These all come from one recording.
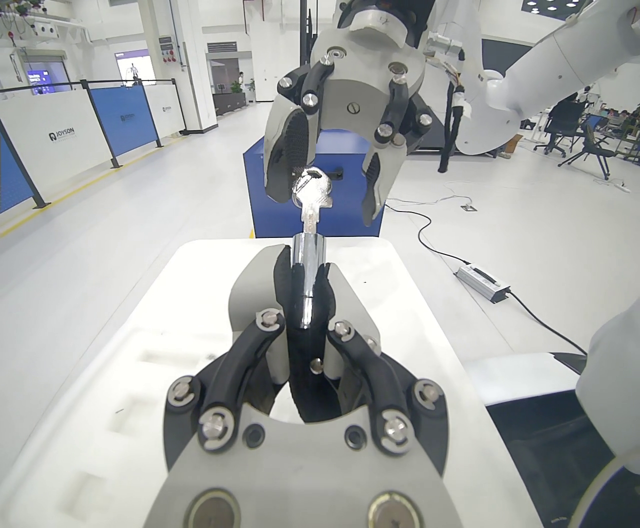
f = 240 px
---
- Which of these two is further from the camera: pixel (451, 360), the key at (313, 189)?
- That's pixel (451, 360).
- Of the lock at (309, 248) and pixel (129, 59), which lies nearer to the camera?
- The lock at (309, 248) is closest.
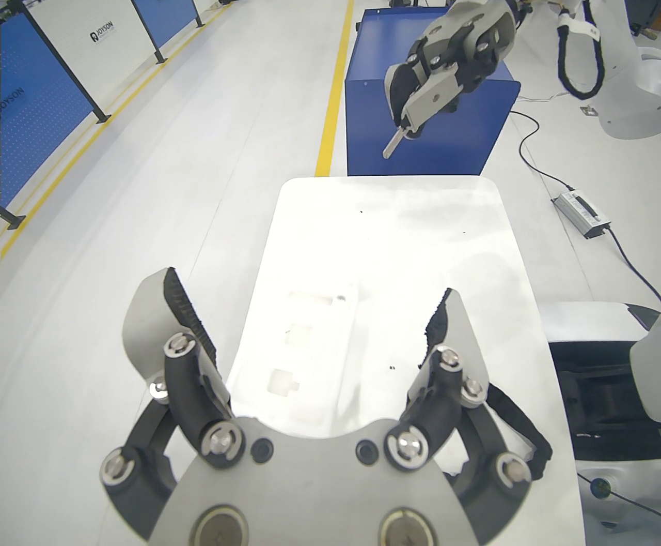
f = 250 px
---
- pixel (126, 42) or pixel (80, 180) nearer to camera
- Pixel (80, 180).
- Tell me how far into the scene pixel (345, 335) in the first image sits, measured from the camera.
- About 0.3 feet from the camera.
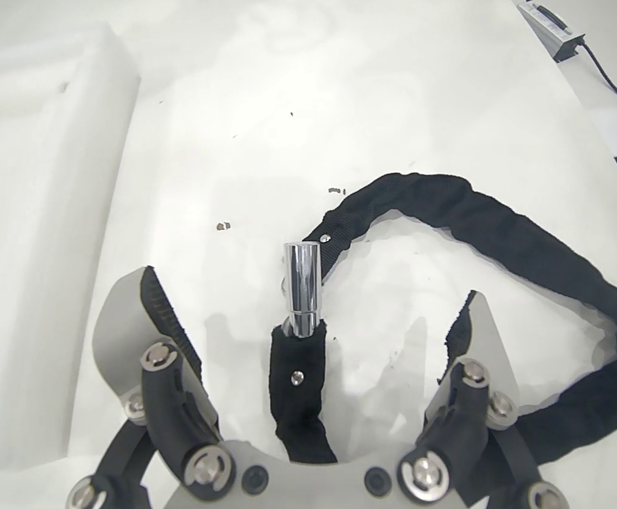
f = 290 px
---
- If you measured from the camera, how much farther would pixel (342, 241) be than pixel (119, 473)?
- Approximately 0.3 feet.
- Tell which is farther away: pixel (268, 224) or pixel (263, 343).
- Probably pixel (268, 224).
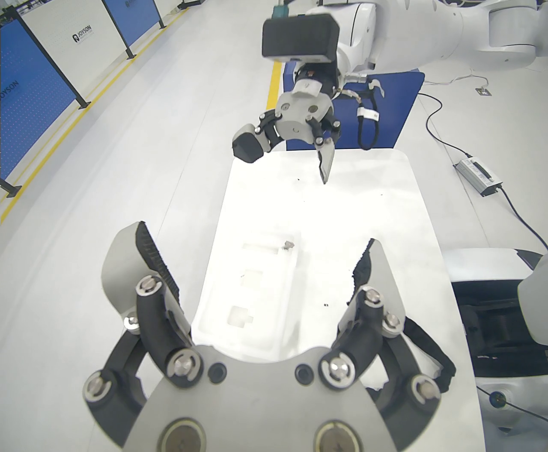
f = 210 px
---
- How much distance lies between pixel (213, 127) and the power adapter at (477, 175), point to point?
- Best guess: 6.7 feet.
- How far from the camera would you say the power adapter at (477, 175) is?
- The camera is 4.0 feet from the power adapter at (477, 175).
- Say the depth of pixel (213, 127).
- Looks like 6.2 feet.
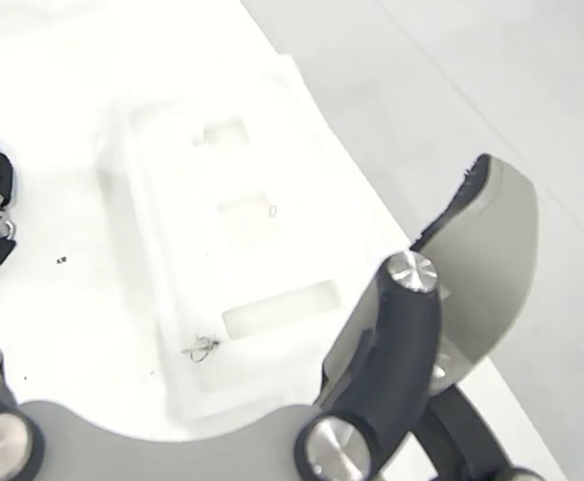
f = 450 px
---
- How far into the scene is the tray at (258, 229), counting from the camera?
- The camera is 1.4 feet from the tray at (258, 229).
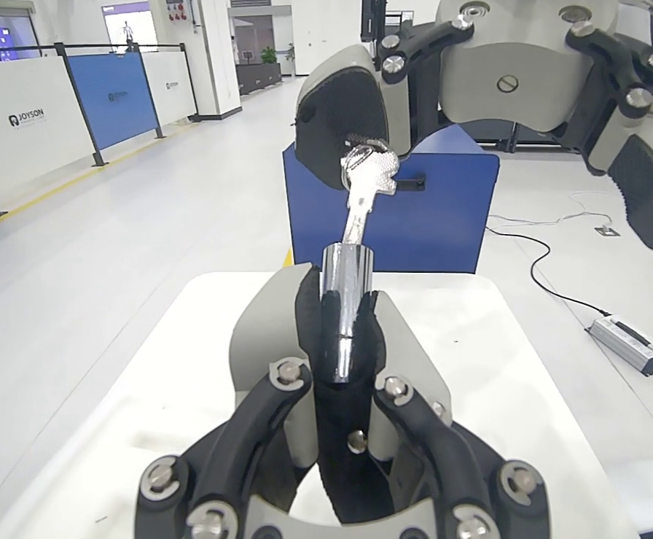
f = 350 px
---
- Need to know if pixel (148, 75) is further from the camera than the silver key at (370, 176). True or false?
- True
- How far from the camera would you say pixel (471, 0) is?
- 0.5 feet or so.
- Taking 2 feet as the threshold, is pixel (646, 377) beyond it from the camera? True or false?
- True
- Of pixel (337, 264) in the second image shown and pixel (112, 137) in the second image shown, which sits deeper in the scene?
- That would be pixel (112, 137) in the second image shown.
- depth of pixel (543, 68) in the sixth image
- Looks like 0.4 feet.
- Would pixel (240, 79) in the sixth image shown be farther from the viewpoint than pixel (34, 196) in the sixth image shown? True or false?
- True
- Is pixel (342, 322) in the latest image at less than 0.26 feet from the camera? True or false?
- False
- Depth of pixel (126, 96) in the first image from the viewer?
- I'd say 11.7 feet.
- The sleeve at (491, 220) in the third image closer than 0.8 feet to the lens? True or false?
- True
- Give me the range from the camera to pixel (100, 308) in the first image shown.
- Somewhere near 4.2 feet.
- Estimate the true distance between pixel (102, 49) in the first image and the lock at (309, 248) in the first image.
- I get 23.5 feet.
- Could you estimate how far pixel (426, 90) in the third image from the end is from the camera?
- The camera is 6.0 feet from pixel (426, 90) in the third image from the end.
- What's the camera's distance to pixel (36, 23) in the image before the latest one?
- Depth: 1.6 feet.
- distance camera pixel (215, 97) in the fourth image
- The camera is 7.1 feet from pixel (215, 97) in the fourth image.
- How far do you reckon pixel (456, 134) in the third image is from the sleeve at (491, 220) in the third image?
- 0.3 feet
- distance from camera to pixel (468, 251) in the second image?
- I'd estimate 1.8 feet.
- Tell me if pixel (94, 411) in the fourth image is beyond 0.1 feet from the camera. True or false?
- True
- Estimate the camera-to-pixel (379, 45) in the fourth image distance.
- It's 1.0 feet away.
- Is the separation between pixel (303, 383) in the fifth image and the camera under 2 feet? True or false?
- True
